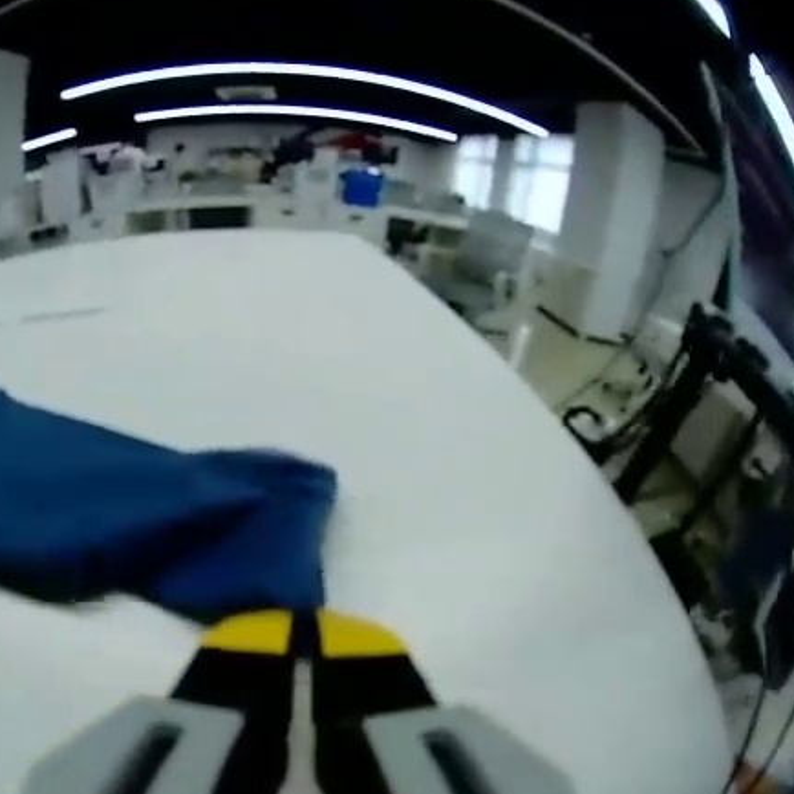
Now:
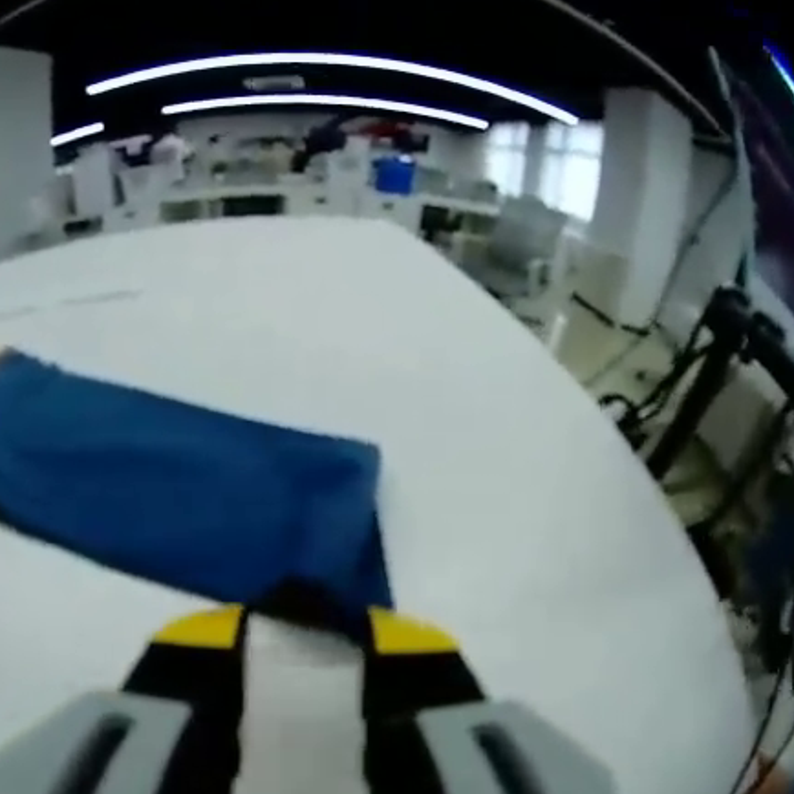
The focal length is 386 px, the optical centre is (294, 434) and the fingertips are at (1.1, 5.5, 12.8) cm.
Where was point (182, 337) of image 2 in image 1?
[138, 361]
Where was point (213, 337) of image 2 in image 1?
[170, 362]
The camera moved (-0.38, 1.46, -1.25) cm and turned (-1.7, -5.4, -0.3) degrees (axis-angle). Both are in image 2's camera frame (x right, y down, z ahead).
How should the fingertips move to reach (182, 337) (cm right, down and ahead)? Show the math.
In image 1: (138, 361)
Lens distortion: small
Without the rotation = (138, 361) rotated by (1.7, 5.4, 0.3) degrees = (178, 351)
Parallax in y = 351 - 337 = 14 px
Pixels from centre = 351 - 434 = -83 px
Depth = (focal length · move down - pixels from centre · move ahead) / parallax = (386 · 1.46 - (-83) · (-1.25)) / 14 = (563.56 - 103.75) / 14 = 459.81 / 14 = 32.8 cm
Right of the camera ≈ -10.1 cm
Down from the camera ≈ -8.8 cm
From the fingertips = (right, down, depth) - fingertips = (-10.1, -8.8, 32.8) - (1.1, 5.5, 12.8) = (-11.2, -14.3, 20.0) cm
Would closing now pinch that exact spot? no
